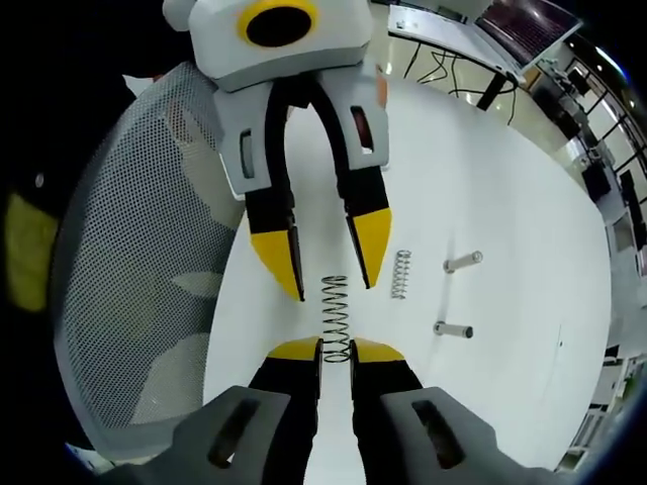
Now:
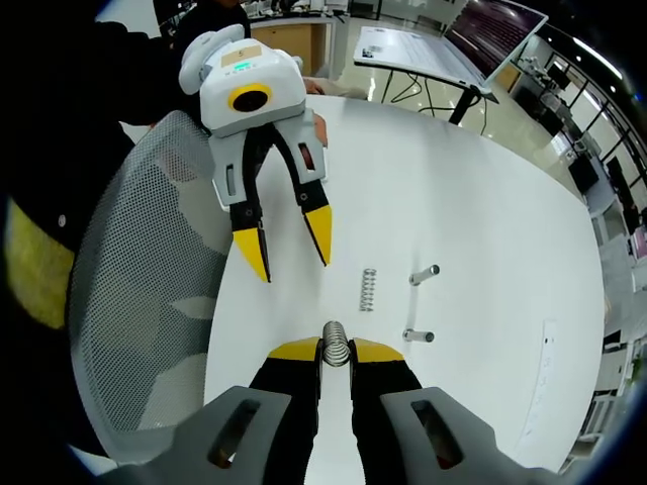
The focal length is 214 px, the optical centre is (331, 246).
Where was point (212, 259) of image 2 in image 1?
[219, 231]
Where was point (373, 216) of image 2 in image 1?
[407, 193]
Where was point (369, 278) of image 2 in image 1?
[403, 261]
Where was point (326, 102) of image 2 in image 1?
hidden
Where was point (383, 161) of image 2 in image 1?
[416, 136]
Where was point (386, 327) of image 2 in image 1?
[417, 318]
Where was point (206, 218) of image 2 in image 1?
[217, 184]
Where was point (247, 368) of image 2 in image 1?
[255, 359]
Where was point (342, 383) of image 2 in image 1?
hidden
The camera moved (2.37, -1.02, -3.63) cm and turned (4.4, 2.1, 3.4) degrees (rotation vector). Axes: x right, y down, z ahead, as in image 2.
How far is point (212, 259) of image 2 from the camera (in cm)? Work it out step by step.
In image 1: (219, 231)
Lens distortion: too large to triangulate
Depth by eye ≈ 27.6 cm
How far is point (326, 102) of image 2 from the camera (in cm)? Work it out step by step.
In image 1: hidden, so can't triangulate
Depth by eye ≈ 39.7 cm
